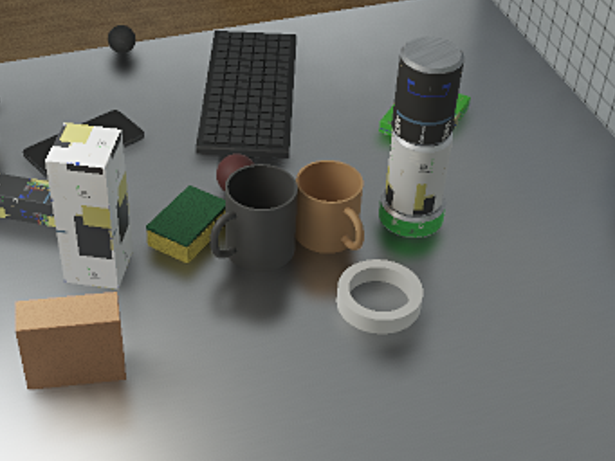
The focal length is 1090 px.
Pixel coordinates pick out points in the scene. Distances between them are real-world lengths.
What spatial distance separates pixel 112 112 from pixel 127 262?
311 millimetres

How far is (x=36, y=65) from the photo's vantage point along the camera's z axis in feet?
5.463

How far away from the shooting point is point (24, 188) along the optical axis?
1392mm

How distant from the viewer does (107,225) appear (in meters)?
1.250

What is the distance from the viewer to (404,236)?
140.8 centimetres

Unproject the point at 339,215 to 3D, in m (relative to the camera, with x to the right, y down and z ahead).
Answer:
(0.040, -0.018, 1.344)

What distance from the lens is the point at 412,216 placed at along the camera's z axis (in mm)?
1390

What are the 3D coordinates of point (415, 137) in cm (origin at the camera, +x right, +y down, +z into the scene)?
(12.9, -11.0, 130.8)

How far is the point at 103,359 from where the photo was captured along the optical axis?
3.887ft

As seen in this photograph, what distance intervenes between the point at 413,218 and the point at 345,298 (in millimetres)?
163

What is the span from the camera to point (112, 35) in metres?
1.672

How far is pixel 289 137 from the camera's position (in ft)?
5.044

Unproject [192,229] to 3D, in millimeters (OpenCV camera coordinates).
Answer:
(-143, -1, 1355)

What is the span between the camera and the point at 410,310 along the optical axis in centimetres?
128.2
